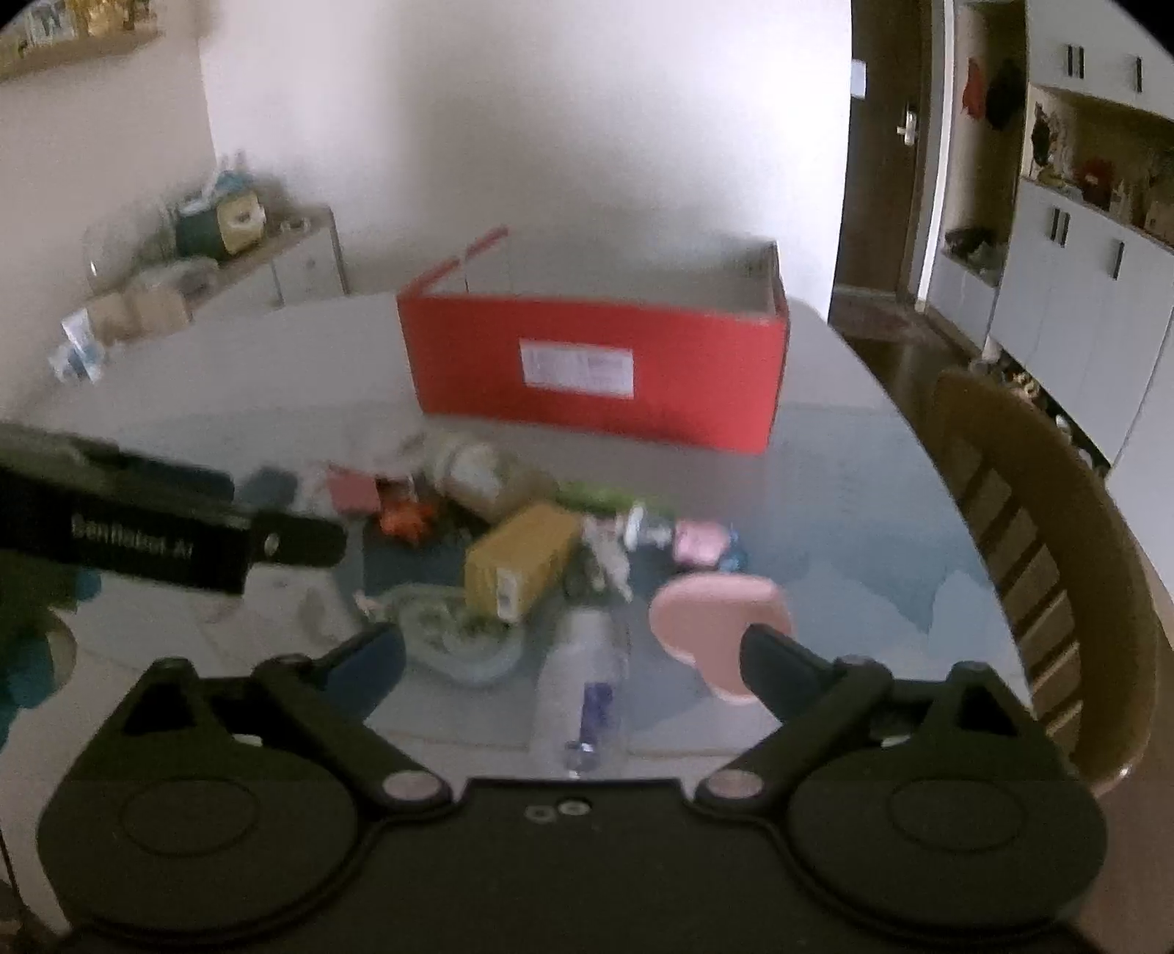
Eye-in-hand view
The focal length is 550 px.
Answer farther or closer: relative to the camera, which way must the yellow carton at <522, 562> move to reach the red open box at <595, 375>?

Farther.

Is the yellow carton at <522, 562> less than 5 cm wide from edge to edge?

Yes.

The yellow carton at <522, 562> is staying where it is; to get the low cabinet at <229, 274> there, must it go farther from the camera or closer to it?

Closer.

